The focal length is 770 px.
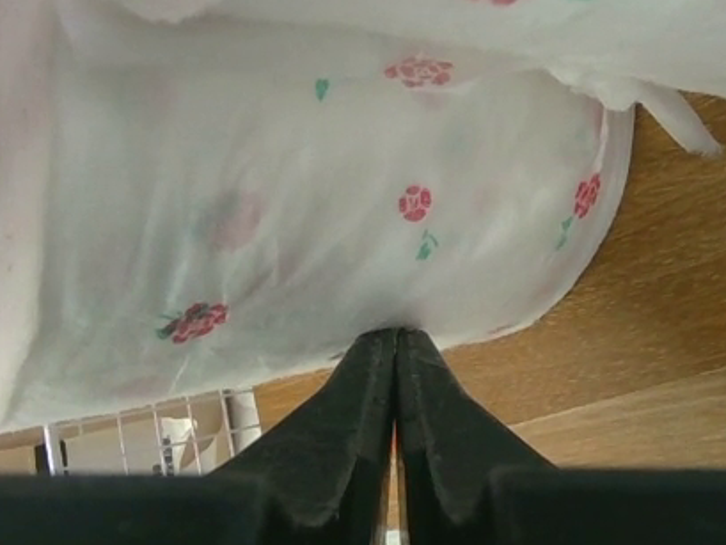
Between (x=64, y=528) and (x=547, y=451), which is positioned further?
(x=547, y=451)

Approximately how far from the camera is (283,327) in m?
0.126

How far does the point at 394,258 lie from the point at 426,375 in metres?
0.024

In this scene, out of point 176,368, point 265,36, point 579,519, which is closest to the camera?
point 579,519

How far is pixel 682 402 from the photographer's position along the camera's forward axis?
150 mm

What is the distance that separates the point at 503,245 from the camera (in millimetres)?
142

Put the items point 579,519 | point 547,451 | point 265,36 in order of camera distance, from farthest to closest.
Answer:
point 547,451 > point 265,36 > point 579,519

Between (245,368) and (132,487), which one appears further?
(245,368)

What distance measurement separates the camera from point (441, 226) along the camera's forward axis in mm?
128

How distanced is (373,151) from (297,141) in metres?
0.013

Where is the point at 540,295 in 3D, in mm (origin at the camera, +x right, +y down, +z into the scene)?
(38, 5, 165)

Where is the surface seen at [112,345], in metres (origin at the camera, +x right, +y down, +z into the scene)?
(-0.035, 0.010, 0.111)

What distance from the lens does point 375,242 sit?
4.77 inches

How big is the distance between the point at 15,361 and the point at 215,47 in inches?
2.06

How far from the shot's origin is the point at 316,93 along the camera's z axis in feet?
0.327

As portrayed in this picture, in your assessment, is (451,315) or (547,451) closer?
(451,315)

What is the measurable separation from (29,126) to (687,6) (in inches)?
2.80

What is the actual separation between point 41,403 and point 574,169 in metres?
0.098

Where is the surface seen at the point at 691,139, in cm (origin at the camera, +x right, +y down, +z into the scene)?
(6.0, -2.4, 13.7)

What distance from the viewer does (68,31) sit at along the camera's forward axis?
80 mm

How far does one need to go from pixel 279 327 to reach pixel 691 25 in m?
0.077

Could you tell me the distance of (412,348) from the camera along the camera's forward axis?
0.123 meters

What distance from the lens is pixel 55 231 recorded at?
9.2 centimetres
